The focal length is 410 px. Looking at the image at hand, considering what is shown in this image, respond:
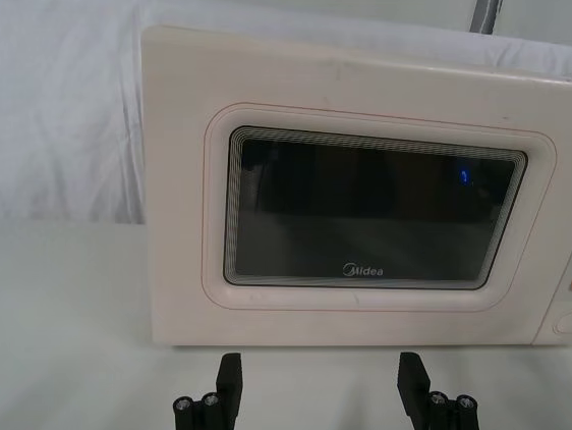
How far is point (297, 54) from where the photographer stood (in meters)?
0.251

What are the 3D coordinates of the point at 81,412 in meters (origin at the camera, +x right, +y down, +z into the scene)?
(-0.148, 0.143, 0.290)

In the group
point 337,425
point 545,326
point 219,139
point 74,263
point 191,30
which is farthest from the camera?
point 74,263

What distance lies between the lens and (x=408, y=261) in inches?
13.09

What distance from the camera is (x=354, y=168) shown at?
0.958ft

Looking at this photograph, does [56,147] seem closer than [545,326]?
No

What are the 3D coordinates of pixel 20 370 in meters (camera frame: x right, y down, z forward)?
(-0.211, 0.124, 0.320)

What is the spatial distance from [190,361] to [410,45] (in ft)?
1.715

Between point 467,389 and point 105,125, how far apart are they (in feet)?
1.841

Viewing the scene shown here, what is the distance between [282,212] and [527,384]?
26.7 cm

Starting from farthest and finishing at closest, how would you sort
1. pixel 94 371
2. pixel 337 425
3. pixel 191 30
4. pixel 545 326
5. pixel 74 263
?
pixel 74 263, pixel 545 326, pixel 94 371, pixel 337 425, pixel 191 30

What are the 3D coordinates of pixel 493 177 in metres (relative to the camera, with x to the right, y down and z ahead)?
(0.160, -0.029, 0.307)

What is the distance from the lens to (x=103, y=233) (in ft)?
1.779

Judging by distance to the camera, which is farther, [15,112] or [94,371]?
[15,112]

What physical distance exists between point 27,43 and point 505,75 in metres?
0.571

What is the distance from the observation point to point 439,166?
0.299 metres

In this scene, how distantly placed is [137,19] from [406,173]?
1.442 ft

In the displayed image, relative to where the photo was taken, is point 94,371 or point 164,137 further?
point 94,371

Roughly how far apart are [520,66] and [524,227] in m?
0.415

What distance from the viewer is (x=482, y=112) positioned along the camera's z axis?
0.920ft

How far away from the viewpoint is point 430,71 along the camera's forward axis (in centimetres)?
26.5

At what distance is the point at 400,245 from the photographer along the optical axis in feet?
1.066

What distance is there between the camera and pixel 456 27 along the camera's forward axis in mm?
825
